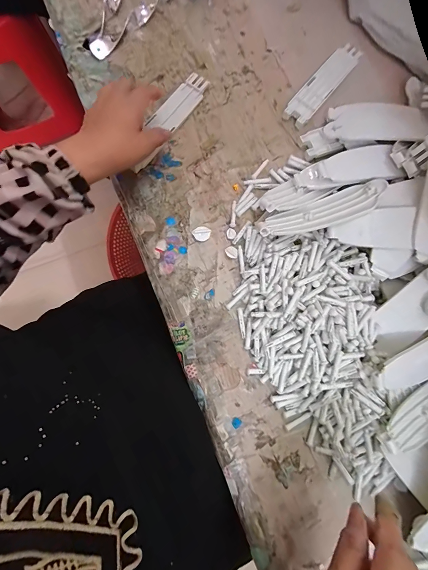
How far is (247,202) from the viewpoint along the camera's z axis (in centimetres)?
38.9

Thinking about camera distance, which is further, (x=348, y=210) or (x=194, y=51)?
(x=194, y=51)

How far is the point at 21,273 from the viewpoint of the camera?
1034mm

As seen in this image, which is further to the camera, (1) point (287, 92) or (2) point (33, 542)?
(1) point (287, 92)

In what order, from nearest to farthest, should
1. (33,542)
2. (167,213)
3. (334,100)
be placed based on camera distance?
(33,542)
(167,213)
(334,100)

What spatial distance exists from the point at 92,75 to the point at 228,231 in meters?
0.323

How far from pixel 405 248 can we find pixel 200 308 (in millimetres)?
260

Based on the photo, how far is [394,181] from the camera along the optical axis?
365 millimetres

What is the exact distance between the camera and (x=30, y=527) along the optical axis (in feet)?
0.470

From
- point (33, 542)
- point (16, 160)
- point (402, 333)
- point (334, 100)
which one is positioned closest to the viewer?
point (33, 542)

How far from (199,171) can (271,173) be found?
0.105m

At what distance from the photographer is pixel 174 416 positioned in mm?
354

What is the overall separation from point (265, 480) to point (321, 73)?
1.929 feet

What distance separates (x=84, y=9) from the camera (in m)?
0.460

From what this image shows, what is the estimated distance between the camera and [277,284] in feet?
1.120

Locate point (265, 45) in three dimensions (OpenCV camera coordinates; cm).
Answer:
(8.5, -39.5, 45.7)

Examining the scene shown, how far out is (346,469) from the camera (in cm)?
33.2

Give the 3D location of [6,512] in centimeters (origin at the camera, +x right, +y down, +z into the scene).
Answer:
(-10.5, 11.5, 14.0)

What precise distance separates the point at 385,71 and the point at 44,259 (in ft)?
3.649

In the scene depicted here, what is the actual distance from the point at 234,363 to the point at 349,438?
0.155m

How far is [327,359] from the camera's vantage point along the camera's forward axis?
32.5 centimetres

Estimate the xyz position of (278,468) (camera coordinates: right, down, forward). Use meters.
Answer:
(0.076, 0.217, 0.327)

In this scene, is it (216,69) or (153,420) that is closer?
(153,420)
